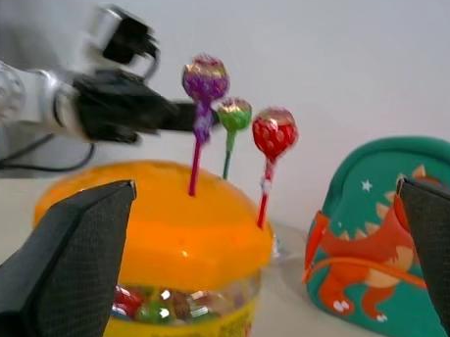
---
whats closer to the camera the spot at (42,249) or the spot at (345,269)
That would be the spot at (42,249).
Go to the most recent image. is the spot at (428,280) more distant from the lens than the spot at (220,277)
No
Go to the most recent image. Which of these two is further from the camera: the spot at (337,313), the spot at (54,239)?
The spot at (337,313) is further.
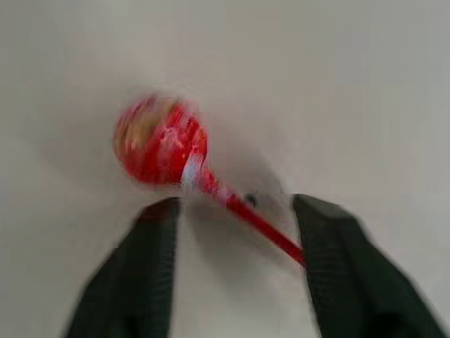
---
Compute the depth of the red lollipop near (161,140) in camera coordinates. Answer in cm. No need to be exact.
That's 9cm.
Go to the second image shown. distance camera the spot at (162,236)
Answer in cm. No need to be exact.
Maybe 8cm.
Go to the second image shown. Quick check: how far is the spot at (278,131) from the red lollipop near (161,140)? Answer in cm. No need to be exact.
roughly 4cm
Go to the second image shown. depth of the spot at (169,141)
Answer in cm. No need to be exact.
It's about 9cm away.
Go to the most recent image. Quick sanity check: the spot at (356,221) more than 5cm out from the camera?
Yes
